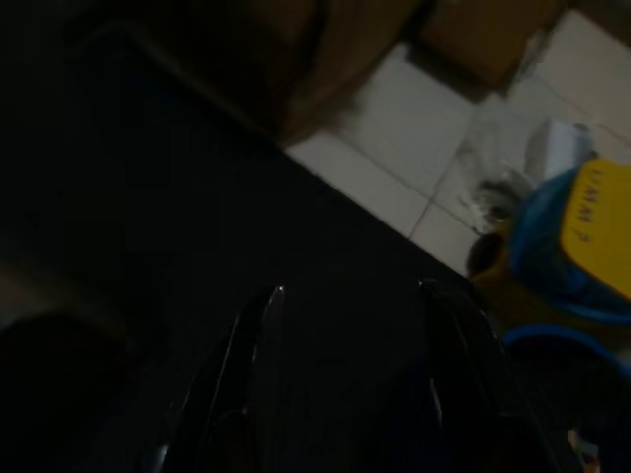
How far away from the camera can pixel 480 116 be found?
36.14 inches

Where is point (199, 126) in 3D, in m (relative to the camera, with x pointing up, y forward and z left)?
(0.219, 0.828, 0.240)

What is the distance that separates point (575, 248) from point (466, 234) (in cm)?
29.0

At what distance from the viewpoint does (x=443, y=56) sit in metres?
0.917

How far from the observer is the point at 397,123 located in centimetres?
86.8

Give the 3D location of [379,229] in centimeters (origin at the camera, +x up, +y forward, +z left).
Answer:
(0.6, 80.1, -12.7)

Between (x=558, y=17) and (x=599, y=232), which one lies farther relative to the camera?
(x=558, y=17)

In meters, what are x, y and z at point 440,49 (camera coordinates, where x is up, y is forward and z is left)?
(0.407, 0.887, -0.278)

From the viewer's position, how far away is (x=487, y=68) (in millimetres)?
866

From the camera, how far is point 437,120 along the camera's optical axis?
2.925 ft

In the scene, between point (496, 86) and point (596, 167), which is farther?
point (496, 86)

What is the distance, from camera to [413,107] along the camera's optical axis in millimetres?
889

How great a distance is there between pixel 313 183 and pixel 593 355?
53.4cm

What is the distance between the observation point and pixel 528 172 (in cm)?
84.2

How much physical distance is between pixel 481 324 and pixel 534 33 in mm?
893

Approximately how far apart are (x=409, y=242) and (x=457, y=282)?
125mm

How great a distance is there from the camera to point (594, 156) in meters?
0.851

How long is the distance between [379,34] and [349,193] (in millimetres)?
308

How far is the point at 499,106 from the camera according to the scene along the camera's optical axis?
0.937 metres

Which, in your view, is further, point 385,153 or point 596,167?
point 385,153

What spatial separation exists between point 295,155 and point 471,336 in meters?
0.767
